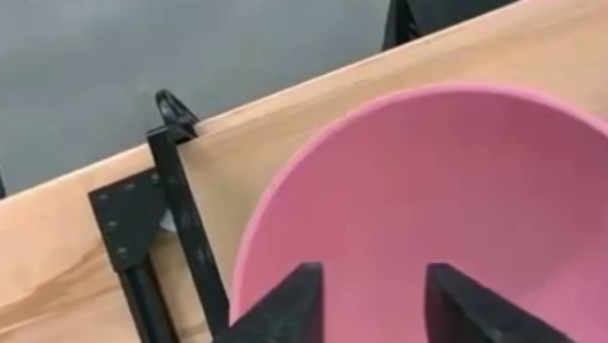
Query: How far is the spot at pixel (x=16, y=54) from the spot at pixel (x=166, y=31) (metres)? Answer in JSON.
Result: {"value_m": 0.347}
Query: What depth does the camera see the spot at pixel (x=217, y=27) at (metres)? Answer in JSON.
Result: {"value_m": 1.267}
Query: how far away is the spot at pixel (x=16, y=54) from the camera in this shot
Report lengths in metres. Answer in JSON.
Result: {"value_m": 1.314}
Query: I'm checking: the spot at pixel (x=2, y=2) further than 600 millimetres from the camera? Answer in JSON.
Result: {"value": true}
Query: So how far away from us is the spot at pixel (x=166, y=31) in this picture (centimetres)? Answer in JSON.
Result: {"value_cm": 127.9}
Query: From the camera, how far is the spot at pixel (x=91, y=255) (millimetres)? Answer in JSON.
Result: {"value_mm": 431}
